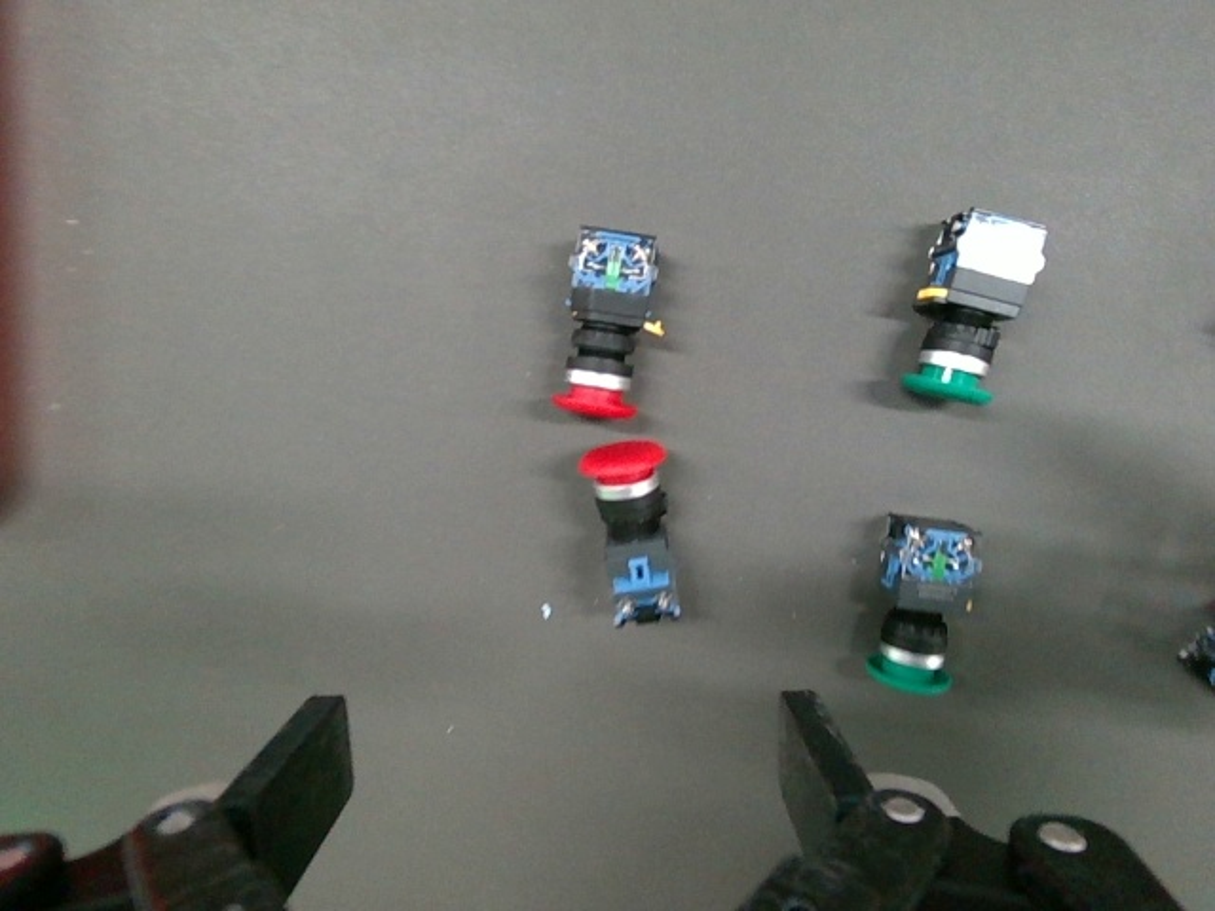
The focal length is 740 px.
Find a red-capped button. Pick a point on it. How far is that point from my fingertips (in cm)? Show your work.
Where the fingertips would meet: at (567, 741), depth ≈ 16.4 cm
Red-capped button: at (617, 464), depth ≈ 30.9 cm
Forward = object depth - fingertip depth = 30.9 - 16.4 = 14.5 cm
Right of the fingertips ≈ 1.2 cm
Down from the fingertips ≈ -6.2 cm
Straight-line distance = √(forward² + right² + down²) = √(14.5² + 1.2² + (-6.2)²) = 15.8 cm
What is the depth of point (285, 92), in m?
0.32
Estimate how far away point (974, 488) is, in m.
0.35
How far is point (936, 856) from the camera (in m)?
0.10
